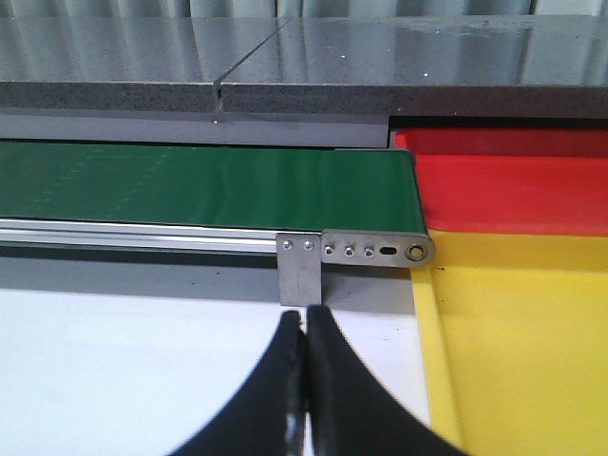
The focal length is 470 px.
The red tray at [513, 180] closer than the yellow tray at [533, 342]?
Nope

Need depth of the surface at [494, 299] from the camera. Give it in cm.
Depth: 36.9 cm.

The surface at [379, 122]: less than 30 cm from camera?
Nope

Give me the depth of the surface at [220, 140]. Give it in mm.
The camera is 657 mm from the surface at [220, 140].

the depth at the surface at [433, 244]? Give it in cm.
Estimated at 33.0 cm.

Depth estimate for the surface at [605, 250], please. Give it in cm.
38.8 cm or so.

